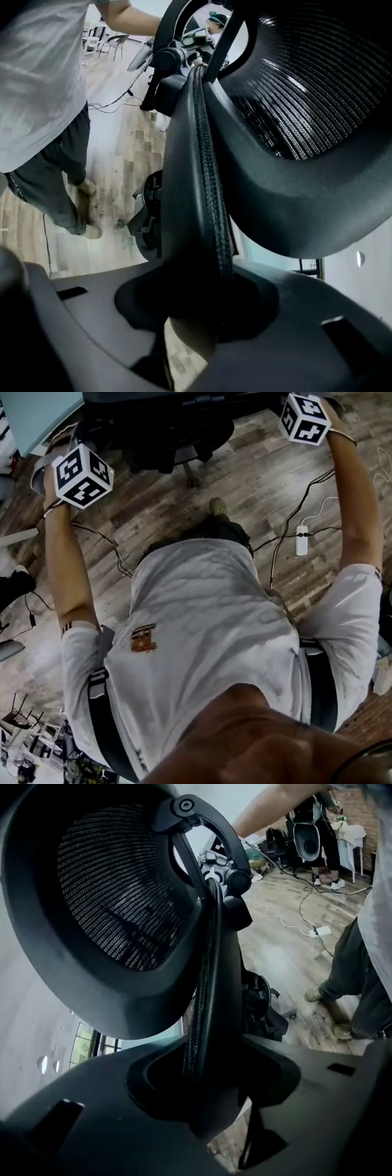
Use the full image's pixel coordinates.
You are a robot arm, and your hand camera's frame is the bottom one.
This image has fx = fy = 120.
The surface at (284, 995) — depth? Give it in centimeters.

95 centimeters.

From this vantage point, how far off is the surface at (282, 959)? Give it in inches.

44 inches.

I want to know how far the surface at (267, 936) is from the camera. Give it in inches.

56 inches.

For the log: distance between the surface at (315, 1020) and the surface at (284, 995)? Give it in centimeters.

38 centimeters.

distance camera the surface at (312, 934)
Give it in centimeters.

93 centimeters.

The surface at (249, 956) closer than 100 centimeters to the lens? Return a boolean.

False

